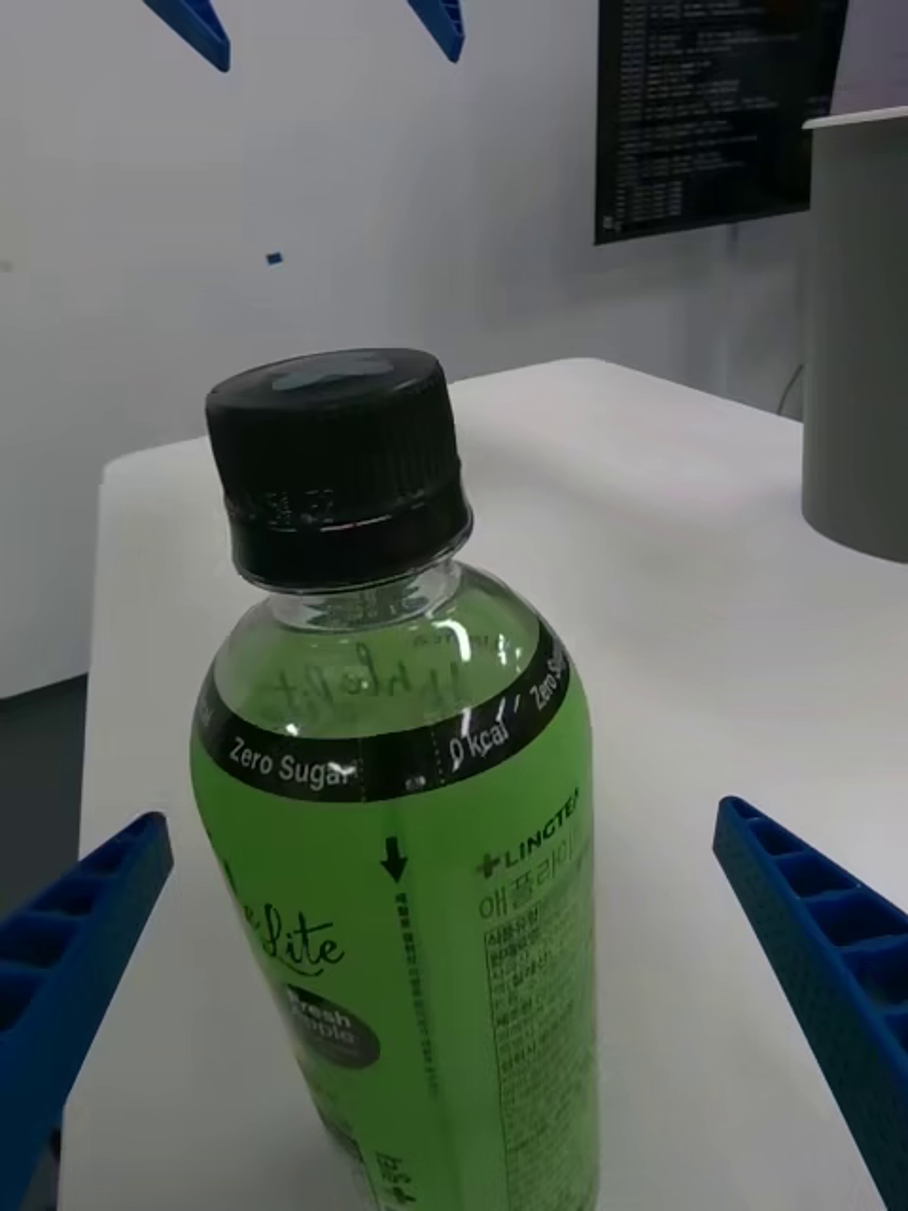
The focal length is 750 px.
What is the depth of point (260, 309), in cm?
157.8
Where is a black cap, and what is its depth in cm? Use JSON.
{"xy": [354, 464], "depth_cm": 8.4}
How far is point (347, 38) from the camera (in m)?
1.405
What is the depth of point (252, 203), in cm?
147.9
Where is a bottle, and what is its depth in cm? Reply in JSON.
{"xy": [398, 788], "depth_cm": 9.2}
